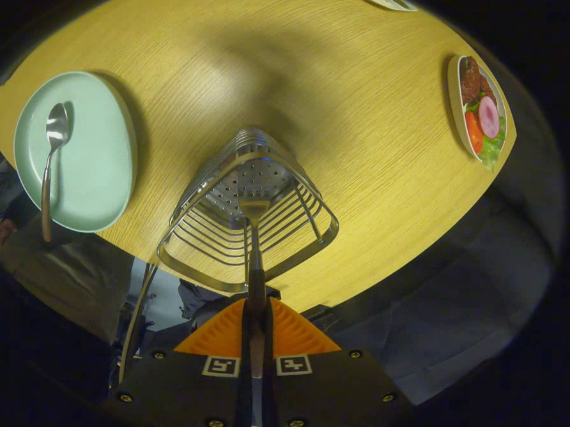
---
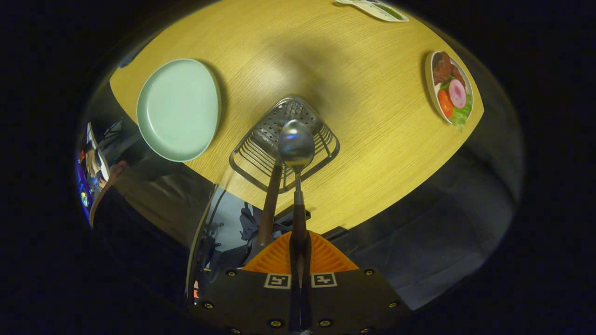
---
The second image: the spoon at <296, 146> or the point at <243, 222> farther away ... The point at <243, 222>
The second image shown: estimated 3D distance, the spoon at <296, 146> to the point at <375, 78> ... 0.171 meters
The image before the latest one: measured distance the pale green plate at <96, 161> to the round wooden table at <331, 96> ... 0.240 meters
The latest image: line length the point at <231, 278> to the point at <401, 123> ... 0.305 meters
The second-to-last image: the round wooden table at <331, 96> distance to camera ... 0.153 meters
